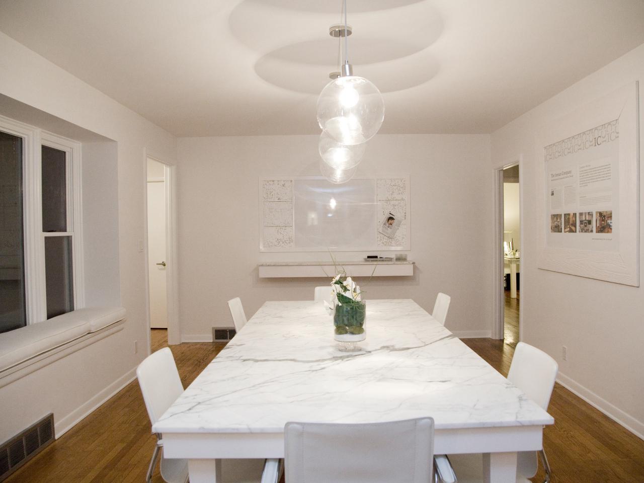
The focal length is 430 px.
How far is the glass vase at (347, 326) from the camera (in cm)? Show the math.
Edge pixels: (349, 302), (349, 351)
True size: about 23.2 cm
Size in the image = 351 - 302 = 49 px
Distance = focal length * true size / size in the image = 430 * 23.2 / 49 = 203.6 cm
